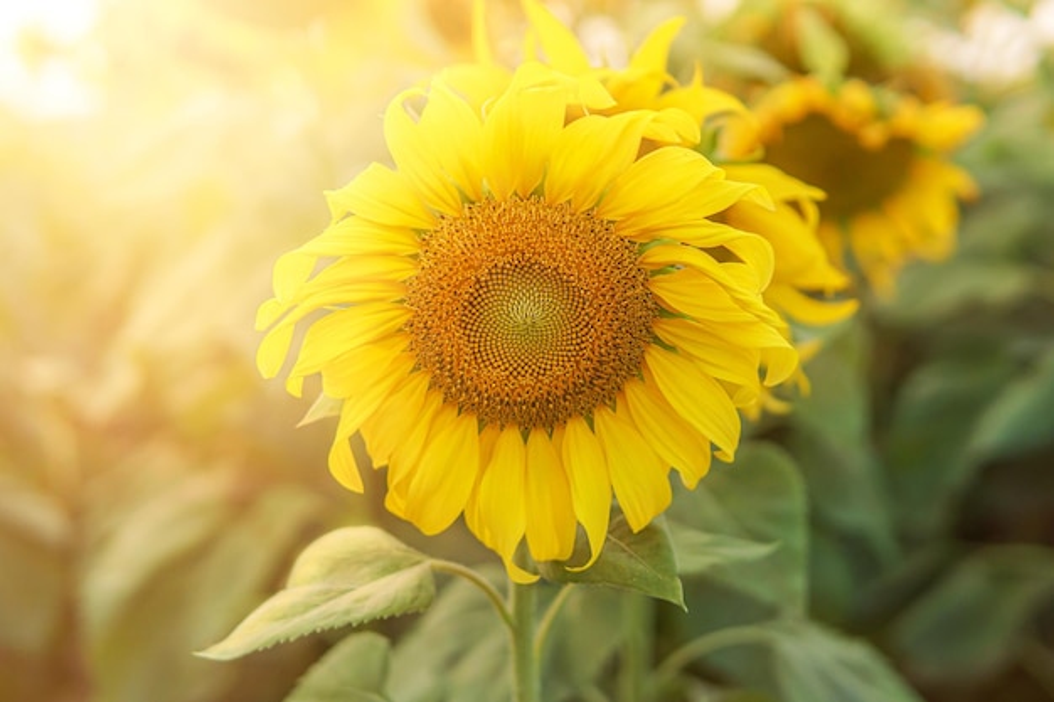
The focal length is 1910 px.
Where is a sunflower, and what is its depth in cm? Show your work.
Location: (531, 315)
Edges: (278, 285), (793, 351)
Size in the image = √((793 - 278)² + (351 - 285)²) = 519 px
True size ≈ 17.6 cm
Distance from the camera = focal length × true size / size in the image = 1910 × 17.6 / 519 = 64.8 cm
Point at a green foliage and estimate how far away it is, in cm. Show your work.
Location: (335, 591)
Edges: (199, 654), (425, 556)
Size in the image = √((425 - 199)² + (654 - 556)²) = 246 px
True size ≈ 8.3 cm
Distance from the camera = focal length × true size / size in the image = 1910 × 8.3 / 246 = 64.4 cm
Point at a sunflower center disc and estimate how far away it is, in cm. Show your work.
Location: (529, 312)
Edges: (409, 292), (650, 332)
Size in the image = √((650 - 409)² + (332 - 292)²) = 244 px
True size ≈ 8.4 cm
Distance from the camera = focal length × true size / size in the image = 1910 × 8.4 / 244 = 65.8 cm
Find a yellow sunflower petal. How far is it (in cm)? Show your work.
Location: (588, 483)
Edges: (578, 418), (595, 561)
Size in the image = √((595 - 578)² + (561 - 418)²) = 144 px
True size ≈ 4.8 cm
Distance from the camera = focal length × true size / size in the image = 1910 × 4.8 / 144 = 63.7 cm
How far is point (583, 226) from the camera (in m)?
0.652
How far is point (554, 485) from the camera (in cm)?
64.7
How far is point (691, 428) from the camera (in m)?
0.645
